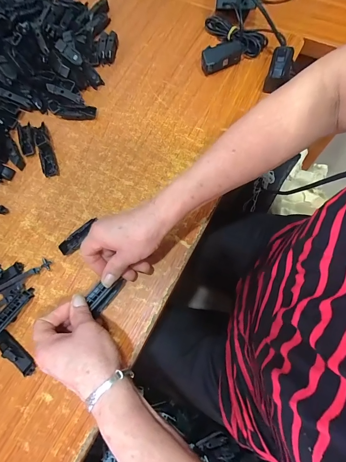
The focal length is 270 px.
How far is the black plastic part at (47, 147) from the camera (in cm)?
43.4
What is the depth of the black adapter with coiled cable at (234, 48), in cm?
47.0
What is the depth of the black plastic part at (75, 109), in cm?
46.1
